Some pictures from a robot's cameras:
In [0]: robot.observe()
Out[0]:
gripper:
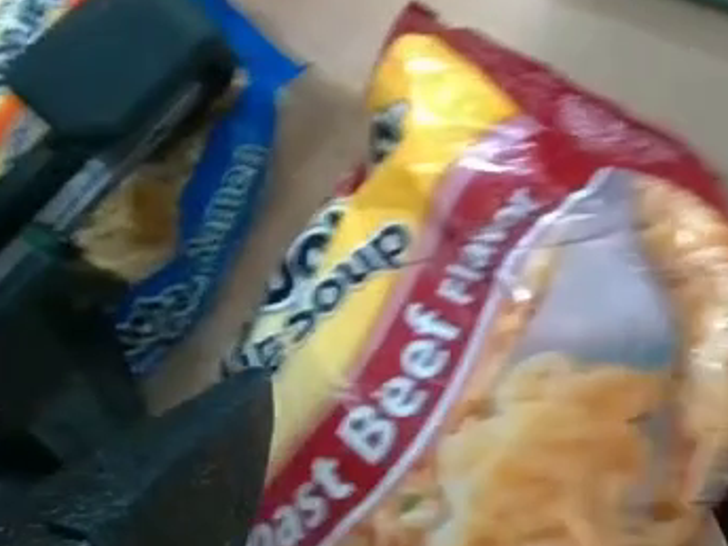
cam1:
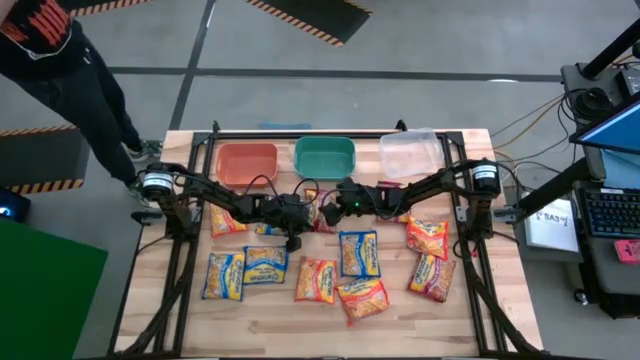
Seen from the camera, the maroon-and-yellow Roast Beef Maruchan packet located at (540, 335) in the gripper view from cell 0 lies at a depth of 0.09 m.
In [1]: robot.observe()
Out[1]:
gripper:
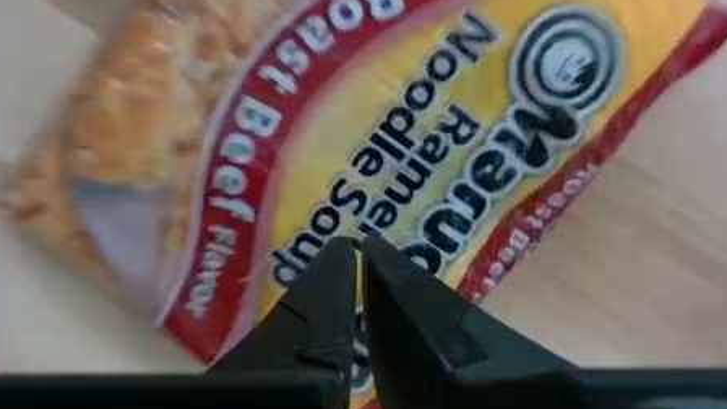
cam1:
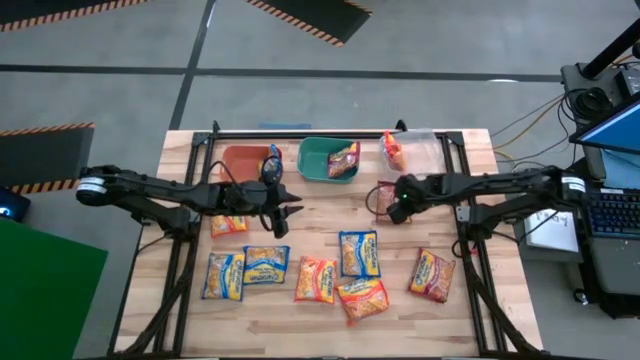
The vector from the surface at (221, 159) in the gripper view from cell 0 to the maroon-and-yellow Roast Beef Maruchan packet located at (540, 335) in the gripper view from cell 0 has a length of 0.12 m.
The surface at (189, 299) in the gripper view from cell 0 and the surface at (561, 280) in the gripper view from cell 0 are 0.13 m apart.
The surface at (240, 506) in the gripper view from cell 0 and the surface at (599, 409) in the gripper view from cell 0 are 0.05 m apart.
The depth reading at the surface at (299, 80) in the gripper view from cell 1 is 0.11 m.
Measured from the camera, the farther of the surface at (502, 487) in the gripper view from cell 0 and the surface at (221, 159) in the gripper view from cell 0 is the surface at (221, 159) in the gripper view from cell 0.
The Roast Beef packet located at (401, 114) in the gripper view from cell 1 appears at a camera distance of 0.11 m.
